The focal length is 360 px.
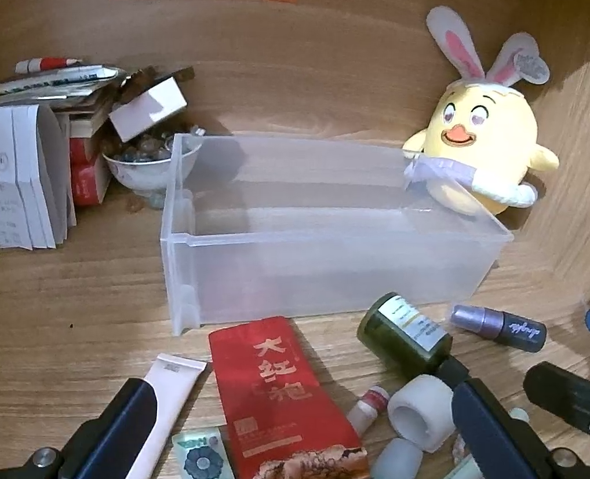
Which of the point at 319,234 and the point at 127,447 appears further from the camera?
the point at 319,234

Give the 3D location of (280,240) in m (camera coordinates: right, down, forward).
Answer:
(-0.008, 0.001, 0.197)

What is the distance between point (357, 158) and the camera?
355 mm

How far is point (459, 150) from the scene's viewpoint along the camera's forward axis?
372mm

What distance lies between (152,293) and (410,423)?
198 mm

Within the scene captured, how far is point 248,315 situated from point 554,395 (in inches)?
7.38

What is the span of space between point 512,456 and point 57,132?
0.34m

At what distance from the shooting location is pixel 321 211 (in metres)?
0.37

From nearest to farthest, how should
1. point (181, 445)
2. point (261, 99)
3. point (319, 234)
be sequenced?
point (181, 445)
point (319, 234)
point (261, 99)

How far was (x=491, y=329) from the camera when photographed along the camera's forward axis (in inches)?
9.59

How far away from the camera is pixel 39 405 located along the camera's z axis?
0.510ft

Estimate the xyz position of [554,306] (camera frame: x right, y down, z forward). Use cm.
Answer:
(28.0, 6.4, 30.5)

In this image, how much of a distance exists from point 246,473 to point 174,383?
0.08 m

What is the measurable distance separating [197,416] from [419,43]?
477mm

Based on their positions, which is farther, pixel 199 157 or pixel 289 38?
pixel 289 38

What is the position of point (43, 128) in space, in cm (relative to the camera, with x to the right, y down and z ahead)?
(-19.3, -9.2, 21.7)

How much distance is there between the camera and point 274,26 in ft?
1.17

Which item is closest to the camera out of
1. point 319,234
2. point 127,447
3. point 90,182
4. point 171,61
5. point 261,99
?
point 127,447

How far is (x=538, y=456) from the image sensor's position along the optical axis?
2.18 inches

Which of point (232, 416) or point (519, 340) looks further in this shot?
point (519, 340)

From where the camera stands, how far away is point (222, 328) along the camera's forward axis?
0.763 ft

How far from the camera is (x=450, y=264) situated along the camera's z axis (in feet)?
0.83

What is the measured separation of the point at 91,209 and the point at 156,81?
145mm
